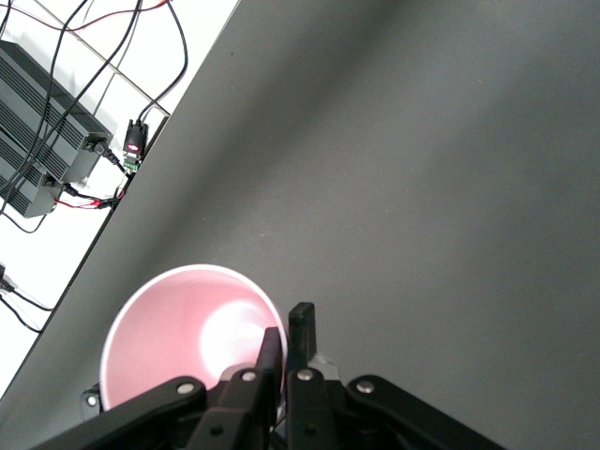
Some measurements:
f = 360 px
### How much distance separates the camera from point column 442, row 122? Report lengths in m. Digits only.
0.504

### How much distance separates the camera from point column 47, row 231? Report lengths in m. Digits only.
0.727

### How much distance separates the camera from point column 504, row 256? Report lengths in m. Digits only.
0.525

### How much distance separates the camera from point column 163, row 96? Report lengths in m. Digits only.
0.599

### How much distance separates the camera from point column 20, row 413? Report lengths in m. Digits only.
0.874

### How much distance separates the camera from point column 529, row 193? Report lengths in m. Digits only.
0.498

